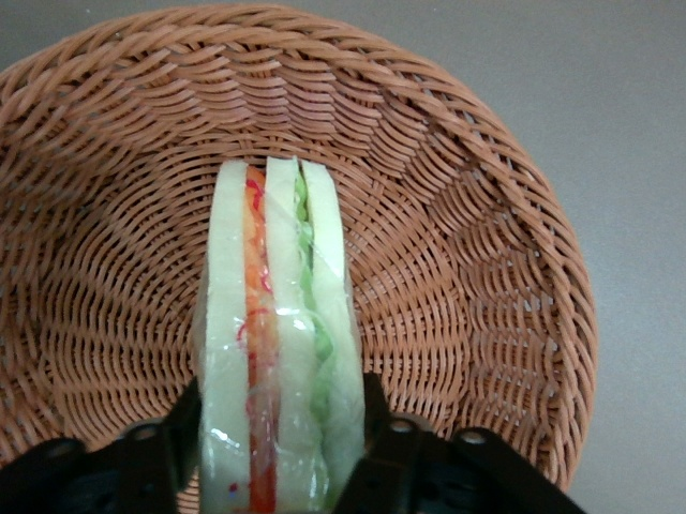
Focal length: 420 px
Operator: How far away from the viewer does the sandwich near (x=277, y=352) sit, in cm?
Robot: 12.7 cm
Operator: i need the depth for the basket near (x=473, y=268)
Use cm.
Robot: 20.0 cm
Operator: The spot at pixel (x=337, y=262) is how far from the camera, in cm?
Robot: 14.6 cm
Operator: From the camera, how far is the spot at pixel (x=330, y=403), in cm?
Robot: 13.0 cm
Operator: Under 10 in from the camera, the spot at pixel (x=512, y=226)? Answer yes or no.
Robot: Yes
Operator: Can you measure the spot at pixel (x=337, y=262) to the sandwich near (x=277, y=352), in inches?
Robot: 1.5 in
